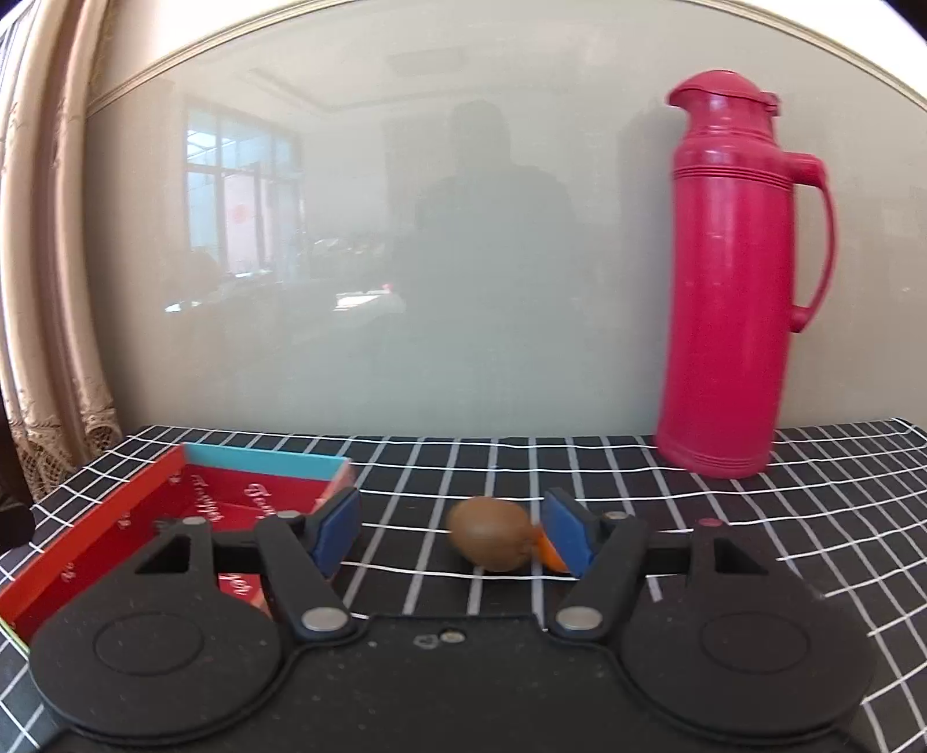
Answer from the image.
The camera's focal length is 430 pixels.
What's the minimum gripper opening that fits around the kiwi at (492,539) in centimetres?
6 cm
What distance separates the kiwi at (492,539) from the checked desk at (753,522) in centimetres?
22 cm
